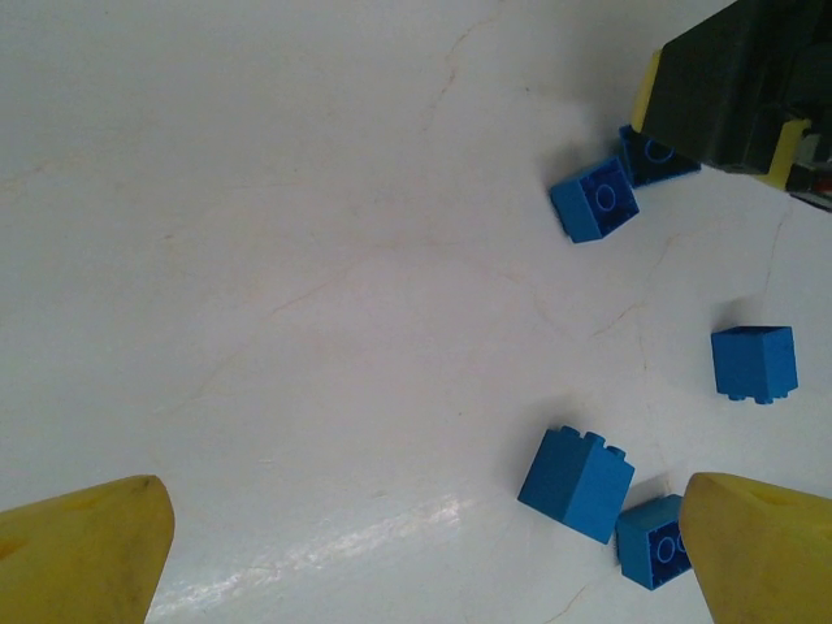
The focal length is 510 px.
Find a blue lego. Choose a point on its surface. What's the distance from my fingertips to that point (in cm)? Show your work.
Where the fingertips would meet: pixel (425, 501), depth: about 9.4 cm
Blue lego: pixel (579, 480), depth: about 22.6 cm
Forward = object depth - fingertip depth = 22.6 - 9.4 = 13.2 cm
Right of the fingertips: about 7.1 cm
Down from the fingertips: about 4.0 cm
Straight-line distance = sqrt(forward^2 + right^2 + down^2) = sqrt(13.2^2 + 7.1^2 + 4.0^2) = 15.5 cm
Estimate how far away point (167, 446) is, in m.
0.179
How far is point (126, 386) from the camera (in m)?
0.174
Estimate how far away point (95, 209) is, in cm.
17.0
